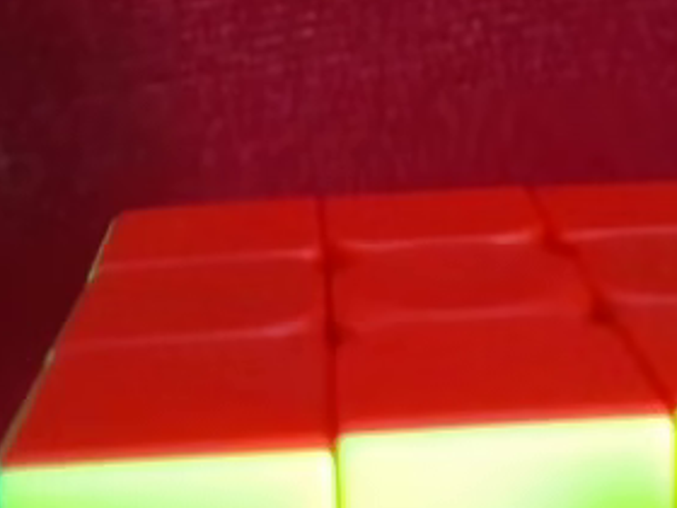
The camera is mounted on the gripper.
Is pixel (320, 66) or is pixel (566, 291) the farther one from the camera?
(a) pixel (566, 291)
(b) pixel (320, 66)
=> b
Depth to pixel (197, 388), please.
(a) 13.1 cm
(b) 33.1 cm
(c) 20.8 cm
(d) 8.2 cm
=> d
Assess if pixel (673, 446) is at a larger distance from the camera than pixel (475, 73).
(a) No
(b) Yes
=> a
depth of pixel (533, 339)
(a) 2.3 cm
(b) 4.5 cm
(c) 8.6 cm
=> c
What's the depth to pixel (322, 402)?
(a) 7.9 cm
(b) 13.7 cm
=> a
